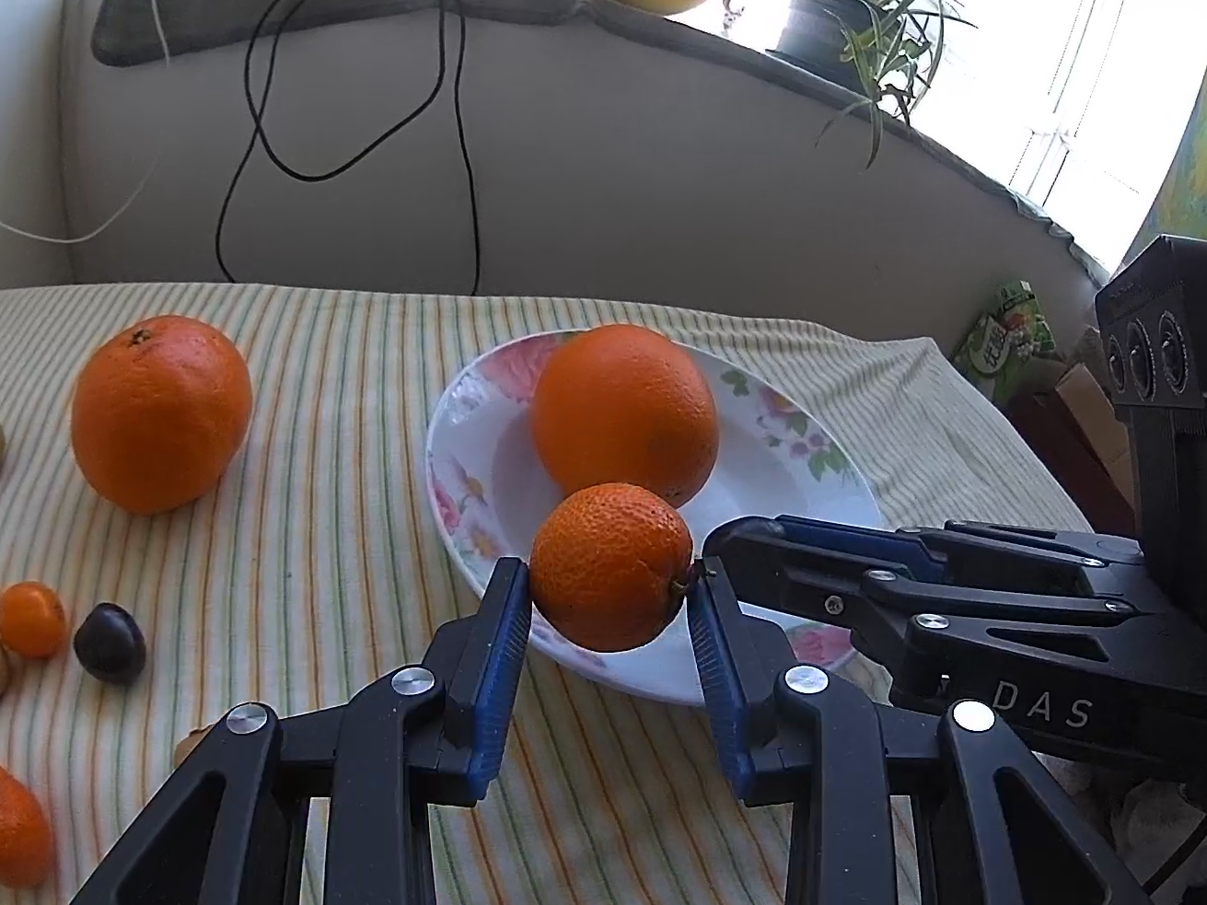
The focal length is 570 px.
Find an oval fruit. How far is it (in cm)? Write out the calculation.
Location: (612, 553)
Edges: (559, 630), (663, 501)
Size in the image = √((663 − 559)² + (630 − 501)²) = 166 px
True size ≈ 3.4 cm
Distance = focal length × true size / size in the image = 570 × 3.4 / 166 = 11.7 cm
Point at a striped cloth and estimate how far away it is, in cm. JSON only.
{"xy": [608, 877], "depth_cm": 11.4}
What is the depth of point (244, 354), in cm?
22.1
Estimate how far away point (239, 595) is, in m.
0.145
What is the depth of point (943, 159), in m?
0.540
